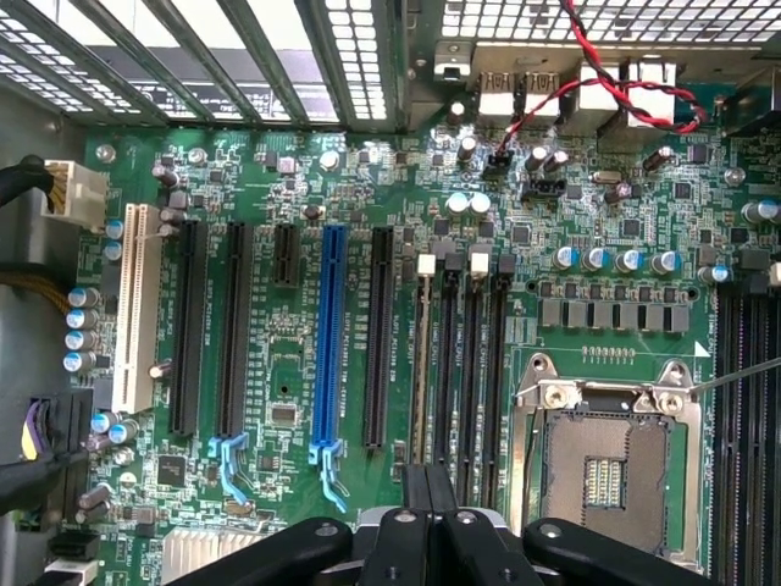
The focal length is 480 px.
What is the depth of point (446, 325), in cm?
20.2
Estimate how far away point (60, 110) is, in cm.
19.9
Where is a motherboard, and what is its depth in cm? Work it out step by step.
Location: (319, 311)
Edge pixels: (67, 358), (715, 344)
Size in pixels = sqrt((715 - 67)**2 + (358 - 344)**2) = 648 px
Real size ~ 27.2 cm
Depth = focal length * real size / size in pixels = 480 * 27.2 / 648 = 20.1 cm
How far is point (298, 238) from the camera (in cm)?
20.6
